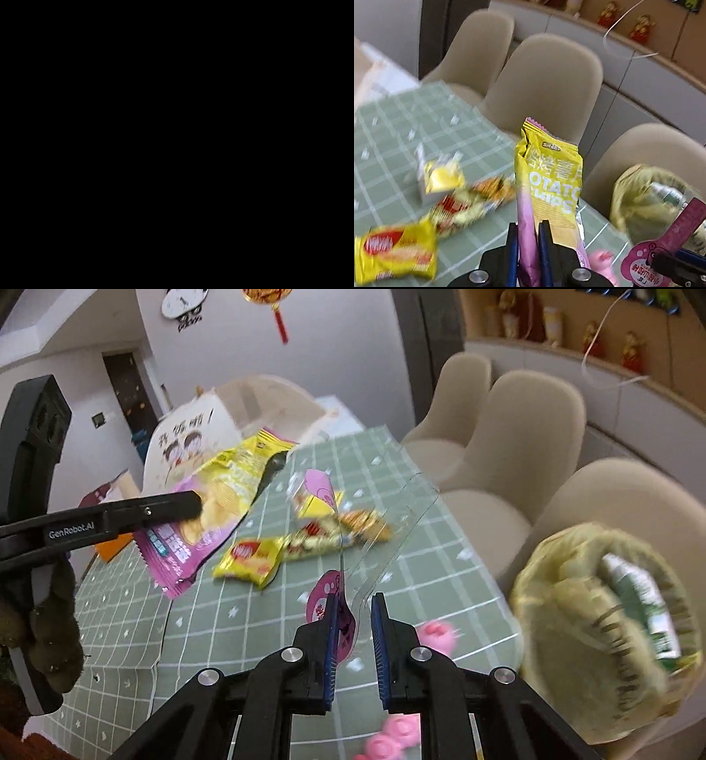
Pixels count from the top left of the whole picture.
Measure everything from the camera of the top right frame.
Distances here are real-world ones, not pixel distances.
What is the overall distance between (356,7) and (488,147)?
5.652 feet

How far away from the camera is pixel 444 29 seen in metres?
1.477

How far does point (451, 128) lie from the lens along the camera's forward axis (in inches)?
18.20

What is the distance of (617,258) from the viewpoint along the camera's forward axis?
0.313 metres

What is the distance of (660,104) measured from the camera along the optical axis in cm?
81.5

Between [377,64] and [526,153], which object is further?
[377,64]

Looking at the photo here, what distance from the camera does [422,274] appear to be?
23.0 centimetres

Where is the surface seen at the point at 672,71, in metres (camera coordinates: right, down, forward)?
(0.518, -0.276, 0.738)

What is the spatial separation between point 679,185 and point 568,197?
45.8 cm

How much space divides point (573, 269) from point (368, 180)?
363 millimetres

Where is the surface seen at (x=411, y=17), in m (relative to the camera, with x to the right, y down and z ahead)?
(-0.943, -1.062, 1.591)

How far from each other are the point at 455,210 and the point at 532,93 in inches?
27.98

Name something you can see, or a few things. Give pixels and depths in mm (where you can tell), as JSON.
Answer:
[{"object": "small clear bag", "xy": [439, 177]}, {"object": "yellow Nabati wafer packet", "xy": [394, 256], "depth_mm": 228}, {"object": "crumpled snack wrapper", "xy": [470, 203], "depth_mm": 311}, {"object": "chip bag", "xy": [548, 193], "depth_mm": 139}]

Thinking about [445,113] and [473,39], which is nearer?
[445,113]

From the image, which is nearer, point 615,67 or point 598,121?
point 615,67

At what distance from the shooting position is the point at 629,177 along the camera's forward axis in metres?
0.417

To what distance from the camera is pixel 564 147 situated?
156mm

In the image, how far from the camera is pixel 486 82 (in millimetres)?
1188
